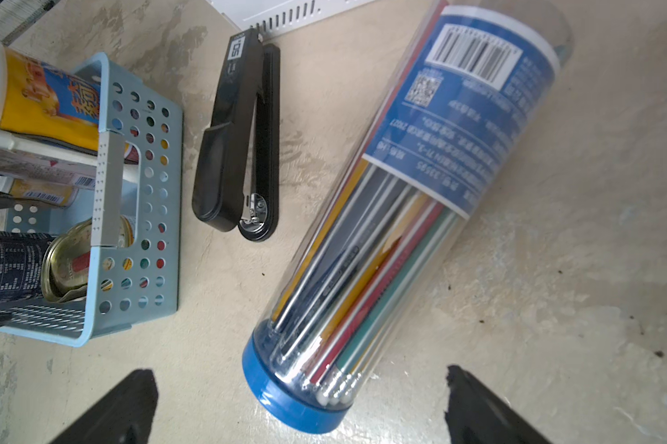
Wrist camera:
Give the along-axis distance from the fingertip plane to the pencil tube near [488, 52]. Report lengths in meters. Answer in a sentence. The pencil tube near [488, 52] lies ahead of the gripper tips, along the gripper axis, by 0.076 m.
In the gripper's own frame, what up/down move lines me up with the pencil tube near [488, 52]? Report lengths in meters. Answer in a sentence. The up/down offset of the pencil tube near [488, 52] from the tool axis, in the gripper's frame, is 0.088 m up.
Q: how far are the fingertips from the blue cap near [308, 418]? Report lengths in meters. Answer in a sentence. The distance separating the blue cap near [308, 418] from the fingertips is 0.070 m.
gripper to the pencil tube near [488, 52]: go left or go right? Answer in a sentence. Horizontally, the pencil tube near [488, 52] is offset from the gripper to the right.
